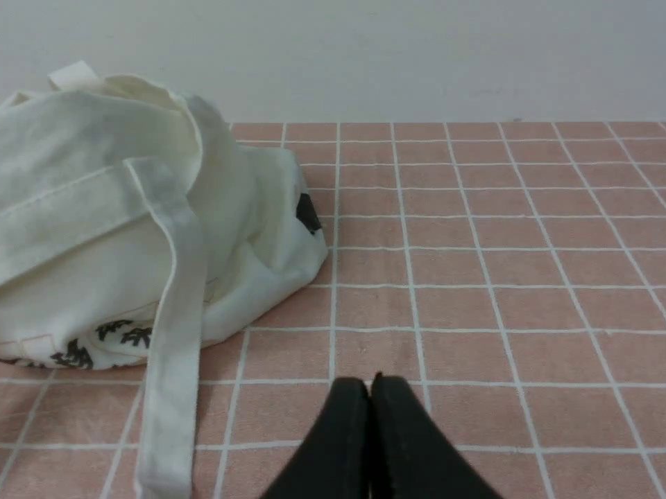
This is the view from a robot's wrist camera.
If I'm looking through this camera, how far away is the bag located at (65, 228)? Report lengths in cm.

26.5 centimeters.

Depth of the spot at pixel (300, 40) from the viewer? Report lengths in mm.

506 millimeters.

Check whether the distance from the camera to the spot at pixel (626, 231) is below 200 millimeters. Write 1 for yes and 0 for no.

0

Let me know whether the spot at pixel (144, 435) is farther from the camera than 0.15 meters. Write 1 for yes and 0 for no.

1

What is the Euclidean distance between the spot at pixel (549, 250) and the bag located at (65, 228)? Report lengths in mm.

277 millimeters.

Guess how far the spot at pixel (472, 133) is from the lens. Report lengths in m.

0.521 meters.

